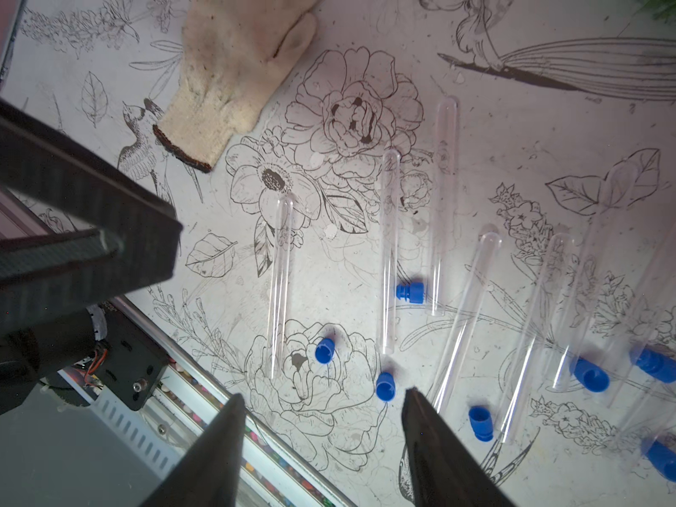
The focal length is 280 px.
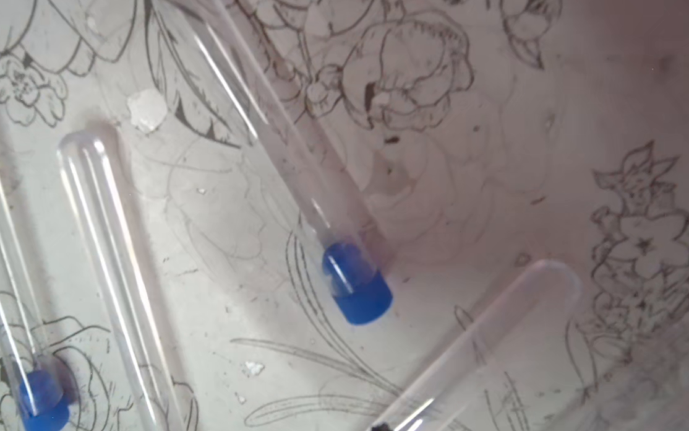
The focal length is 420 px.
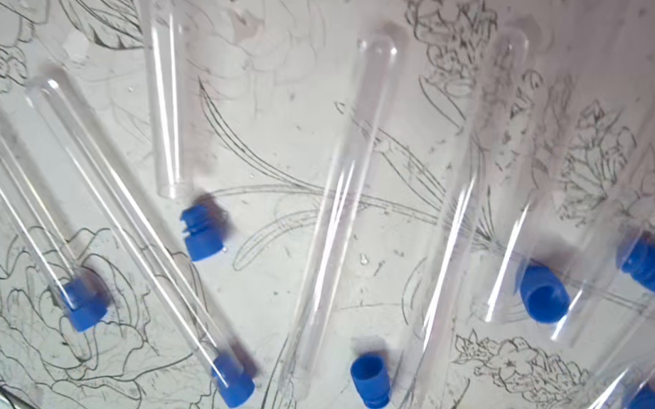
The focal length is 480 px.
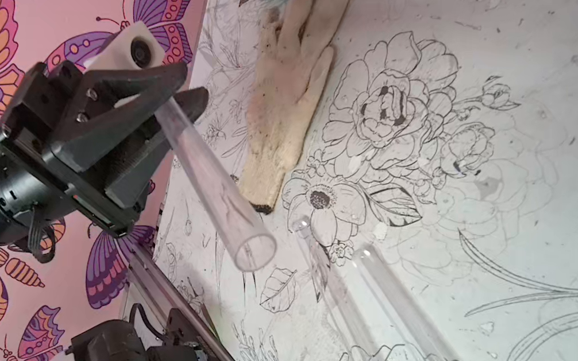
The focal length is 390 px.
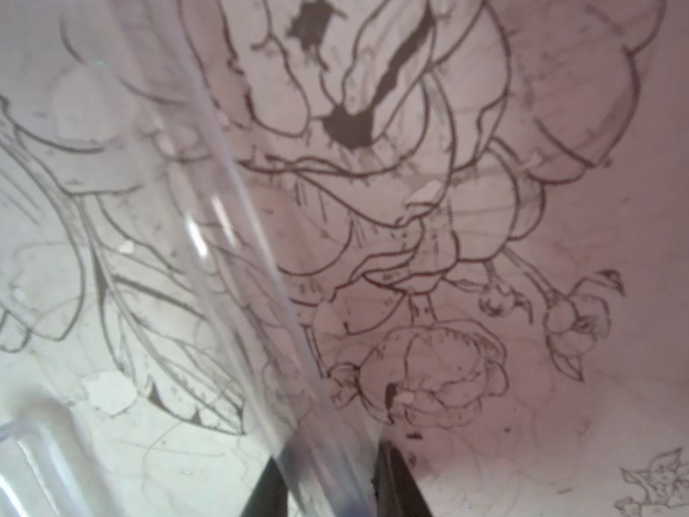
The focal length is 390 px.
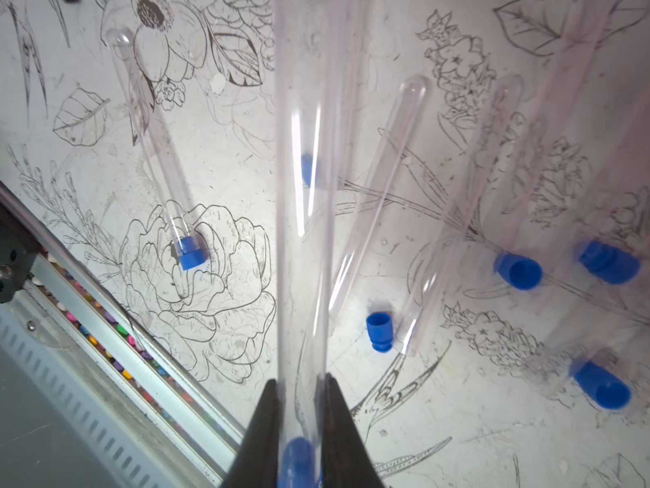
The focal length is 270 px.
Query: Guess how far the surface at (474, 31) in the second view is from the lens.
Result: approximately 116 millimeters
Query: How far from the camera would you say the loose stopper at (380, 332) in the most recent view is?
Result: approximately 170 millimeters
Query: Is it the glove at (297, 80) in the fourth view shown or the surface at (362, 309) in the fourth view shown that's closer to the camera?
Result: the surface at (362, 309) in the fourth view shown
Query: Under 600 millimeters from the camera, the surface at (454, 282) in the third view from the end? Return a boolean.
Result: true
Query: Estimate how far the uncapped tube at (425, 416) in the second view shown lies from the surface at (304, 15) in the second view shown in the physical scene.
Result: approximately 125 millimeters
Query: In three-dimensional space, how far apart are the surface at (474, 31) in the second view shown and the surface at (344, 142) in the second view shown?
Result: approximately 40 millimeters
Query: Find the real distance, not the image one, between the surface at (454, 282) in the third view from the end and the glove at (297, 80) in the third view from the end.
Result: approximately 213 millimeters
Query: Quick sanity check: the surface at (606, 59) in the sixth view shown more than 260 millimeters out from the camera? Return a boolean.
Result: false
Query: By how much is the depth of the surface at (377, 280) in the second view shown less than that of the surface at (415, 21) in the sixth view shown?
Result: 31 millimeters
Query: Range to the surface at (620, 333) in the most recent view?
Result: approximately 165 millimeters
